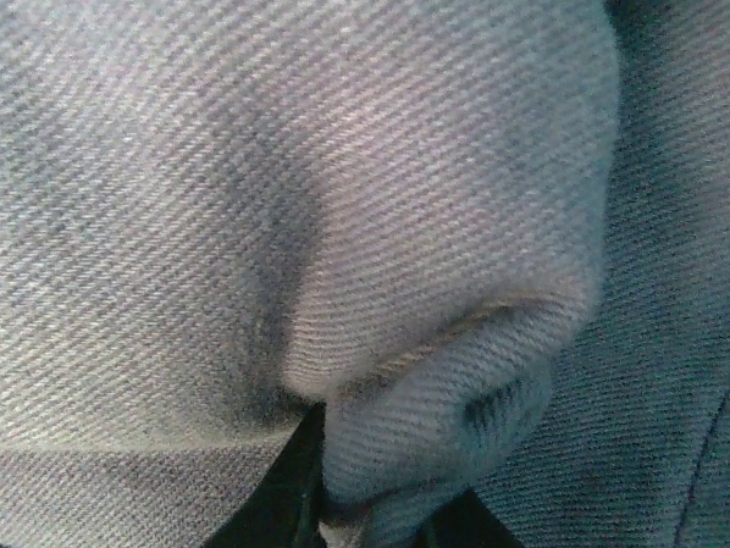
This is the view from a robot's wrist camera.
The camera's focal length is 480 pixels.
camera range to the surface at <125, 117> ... 6.2 cm.
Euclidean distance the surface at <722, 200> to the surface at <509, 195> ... 5.3 cm.
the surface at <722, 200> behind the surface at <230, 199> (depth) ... 2.1 cm.
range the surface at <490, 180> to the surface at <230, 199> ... 3.6 cm.
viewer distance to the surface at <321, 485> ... 7.3 cm.
